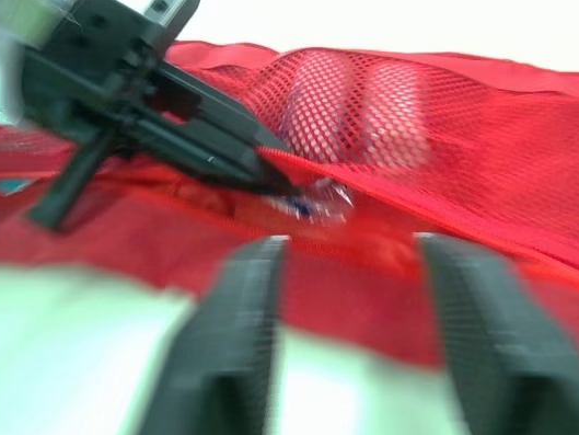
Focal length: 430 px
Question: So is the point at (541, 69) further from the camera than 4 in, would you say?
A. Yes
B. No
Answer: A.

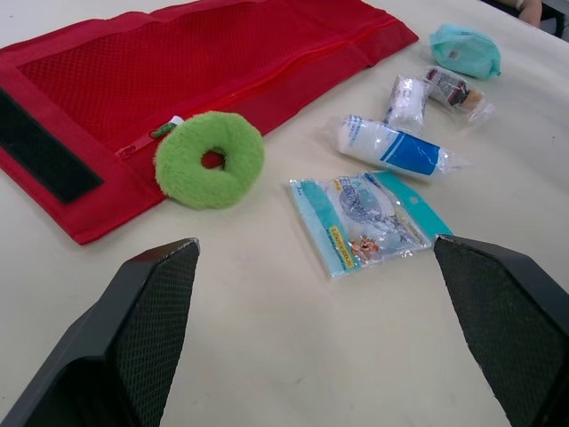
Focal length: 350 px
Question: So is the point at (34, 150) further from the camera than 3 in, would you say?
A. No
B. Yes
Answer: B.

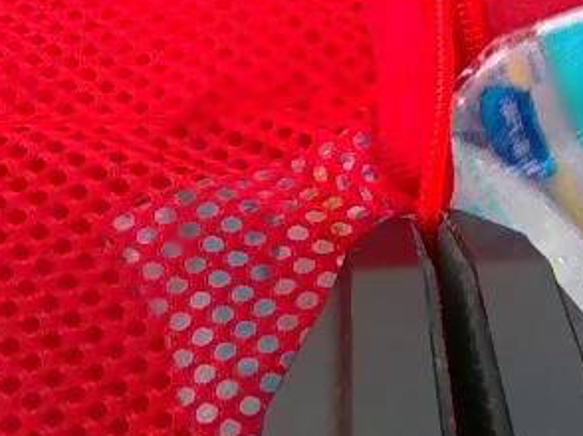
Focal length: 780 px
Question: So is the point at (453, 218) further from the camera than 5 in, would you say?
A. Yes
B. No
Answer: B.

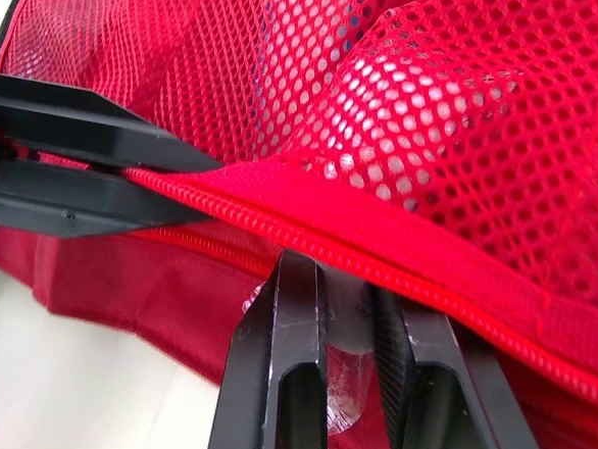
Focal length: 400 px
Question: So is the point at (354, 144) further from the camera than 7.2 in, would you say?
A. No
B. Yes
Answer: A.

